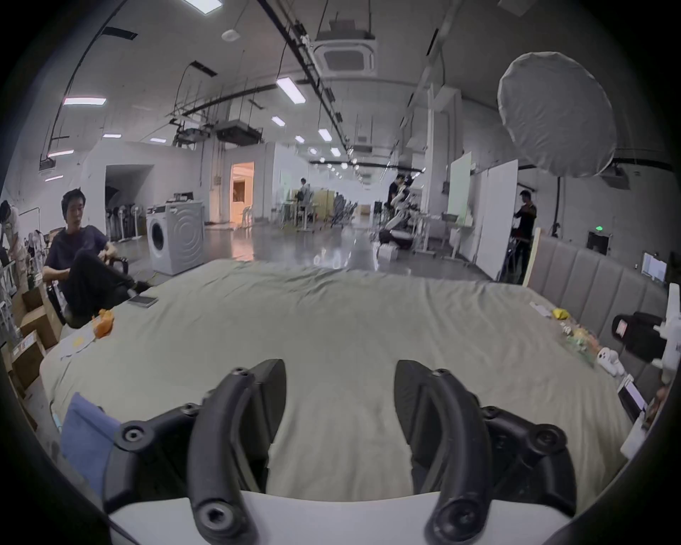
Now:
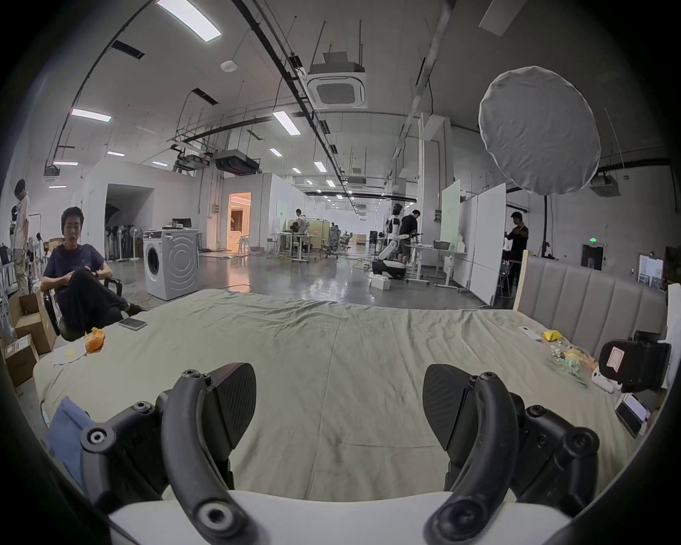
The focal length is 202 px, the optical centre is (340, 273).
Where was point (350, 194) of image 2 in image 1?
[355, 163]
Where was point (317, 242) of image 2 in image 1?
[322, 211]
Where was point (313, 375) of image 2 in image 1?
[343, 343]
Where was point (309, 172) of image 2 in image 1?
[313, 141]
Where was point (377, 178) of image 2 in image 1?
[383, 147]
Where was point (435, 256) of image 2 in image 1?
[442, 228]
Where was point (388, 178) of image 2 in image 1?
[395, 148]
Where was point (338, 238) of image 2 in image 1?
[343, 207]
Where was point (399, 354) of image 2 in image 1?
[423, 322]
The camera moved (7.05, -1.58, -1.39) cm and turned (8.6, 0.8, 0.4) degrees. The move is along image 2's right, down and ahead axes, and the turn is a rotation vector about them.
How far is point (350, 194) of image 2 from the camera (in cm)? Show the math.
Match in image 1: (355, 163)
Lens distortion: too large to triangulate
Depth by eye ~ 724.5 cm
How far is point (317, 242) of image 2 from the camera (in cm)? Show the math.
Match in image 1: (322, 211)
Lens distortion: small
Corrected for the turn = (322, 211) rotated by (-8.6, -0.8, -0.4) degrees = (319, 243)
Parallax in x = 319 - 317 = 2 px, too small to triangulate
Depth by eye ~ 686.6 cm
